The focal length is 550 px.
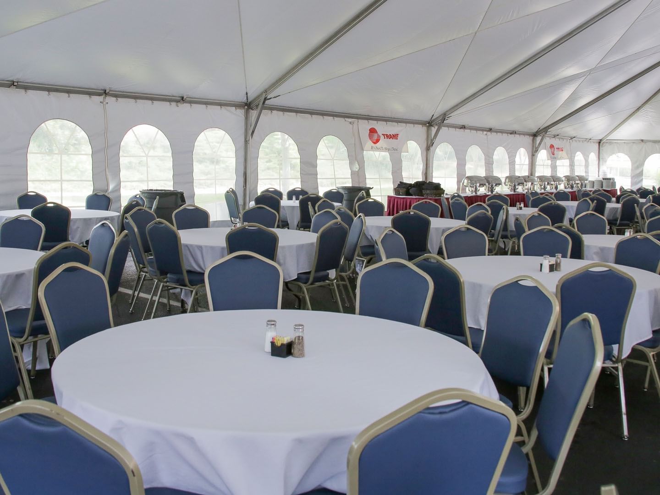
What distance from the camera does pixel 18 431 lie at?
123cm

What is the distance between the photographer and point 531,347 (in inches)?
100

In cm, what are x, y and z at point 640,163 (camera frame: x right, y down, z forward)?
(1278, -346, 2258)

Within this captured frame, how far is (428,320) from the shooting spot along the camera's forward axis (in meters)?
3.39

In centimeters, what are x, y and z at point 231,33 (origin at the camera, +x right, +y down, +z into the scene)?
(-148, -323, 827)

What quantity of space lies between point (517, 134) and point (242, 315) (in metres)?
18.8

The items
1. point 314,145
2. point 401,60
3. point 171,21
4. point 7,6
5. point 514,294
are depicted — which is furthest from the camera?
point 314,145

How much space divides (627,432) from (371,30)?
741cm

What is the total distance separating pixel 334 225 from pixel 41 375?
265cm

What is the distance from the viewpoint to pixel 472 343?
331 cm

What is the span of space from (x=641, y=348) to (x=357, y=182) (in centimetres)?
1100

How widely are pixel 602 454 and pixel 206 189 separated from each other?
9695 mm

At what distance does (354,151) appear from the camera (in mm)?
13961

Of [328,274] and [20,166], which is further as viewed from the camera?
[20,166]

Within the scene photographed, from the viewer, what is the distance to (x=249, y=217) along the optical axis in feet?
22.6

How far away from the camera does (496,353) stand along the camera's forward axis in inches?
106

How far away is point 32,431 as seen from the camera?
1229mm

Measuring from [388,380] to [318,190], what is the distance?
11.6 meters

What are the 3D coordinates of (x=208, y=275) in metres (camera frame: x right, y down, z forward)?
(-0.70, 0.16, 3.18)

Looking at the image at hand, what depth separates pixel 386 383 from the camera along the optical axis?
6.15 feet

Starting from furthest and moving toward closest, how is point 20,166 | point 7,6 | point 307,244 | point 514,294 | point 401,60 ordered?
point 401,60, point 20,166, point 7,6, point 307,244, point 514,294

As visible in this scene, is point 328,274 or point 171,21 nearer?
point 328,274

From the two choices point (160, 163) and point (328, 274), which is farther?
point (160, 163)
